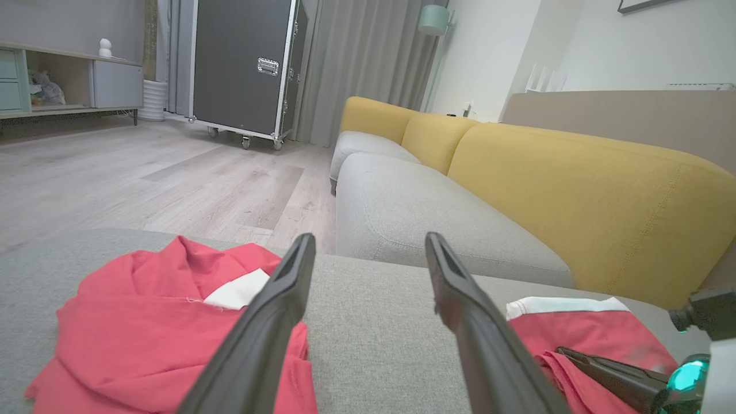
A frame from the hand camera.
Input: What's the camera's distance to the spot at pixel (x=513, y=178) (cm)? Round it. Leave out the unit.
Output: 107
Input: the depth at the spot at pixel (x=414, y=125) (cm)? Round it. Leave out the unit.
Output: 242
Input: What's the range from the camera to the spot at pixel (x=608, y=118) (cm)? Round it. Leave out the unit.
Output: 106
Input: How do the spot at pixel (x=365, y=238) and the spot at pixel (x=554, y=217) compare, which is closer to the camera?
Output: spot at pixel (x=365, y=238)
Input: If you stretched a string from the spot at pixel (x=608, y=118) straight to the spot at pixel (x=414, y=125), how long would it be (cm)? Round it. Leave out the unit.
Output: 151
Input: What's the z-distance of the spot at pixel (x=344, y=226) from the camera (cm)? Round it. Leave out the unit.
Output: 82
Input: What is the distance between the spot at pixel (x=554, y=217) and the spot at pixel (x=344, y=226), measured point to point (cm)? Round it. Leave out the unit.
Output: 63
